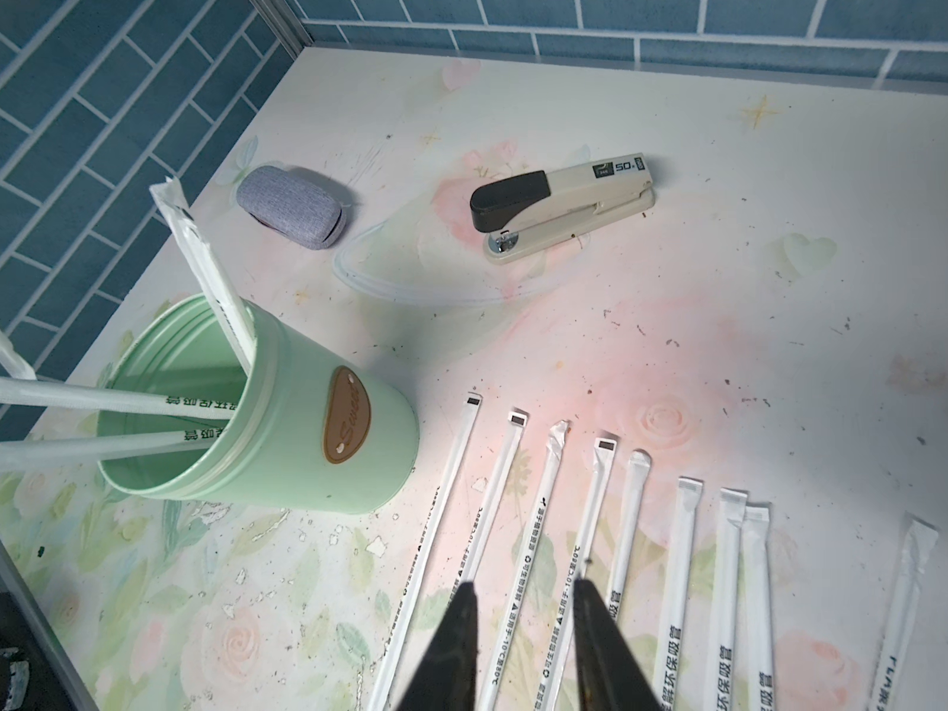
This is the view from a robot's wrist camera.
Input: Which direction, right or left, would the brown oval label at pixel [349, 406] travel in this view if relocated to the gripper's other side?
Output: right
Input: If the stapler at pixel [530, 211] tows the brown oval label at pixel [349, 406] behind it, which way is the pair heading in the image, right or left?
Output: right
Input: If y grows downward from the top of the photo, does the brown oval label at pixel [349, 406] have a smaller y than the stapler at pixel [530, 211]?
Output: no
